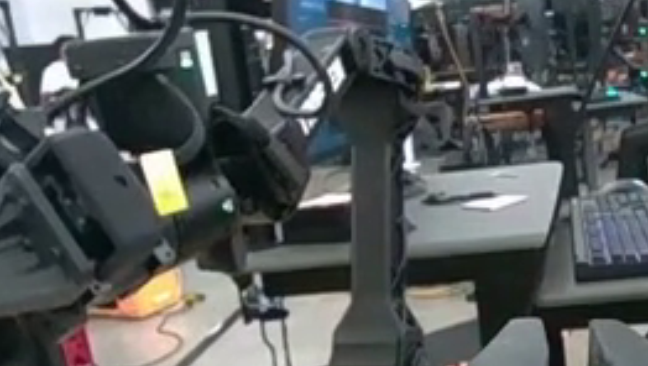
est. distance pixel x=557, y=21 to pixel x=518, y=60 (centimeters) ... 38.5
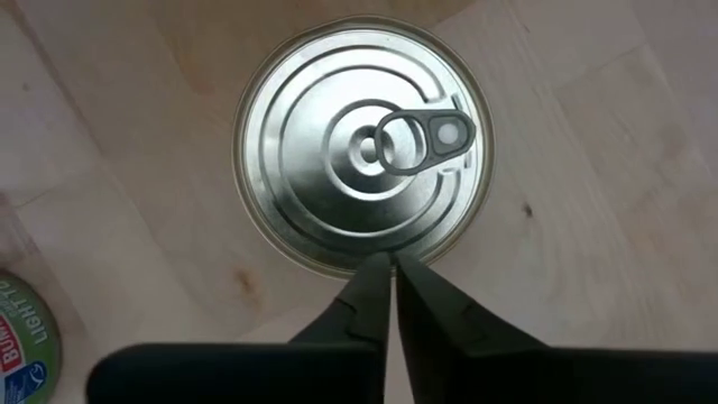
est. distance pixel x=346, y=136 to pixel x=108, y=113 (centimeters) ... 10.5
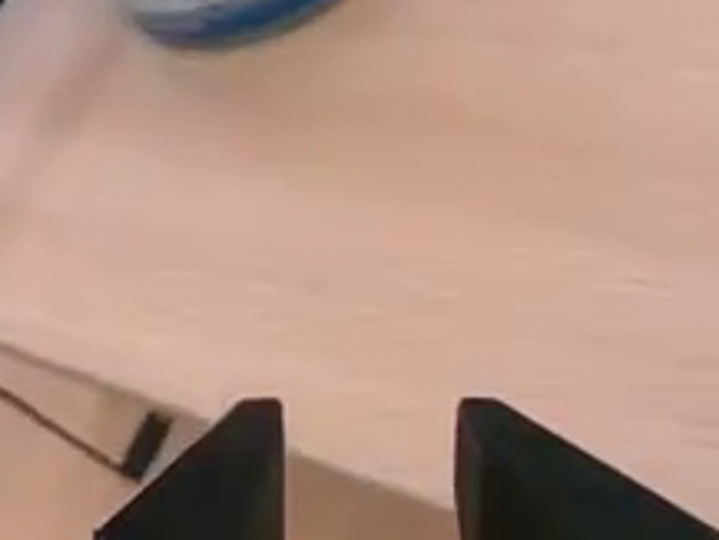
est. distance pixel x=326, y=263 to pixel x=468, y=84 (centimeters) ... 4.5
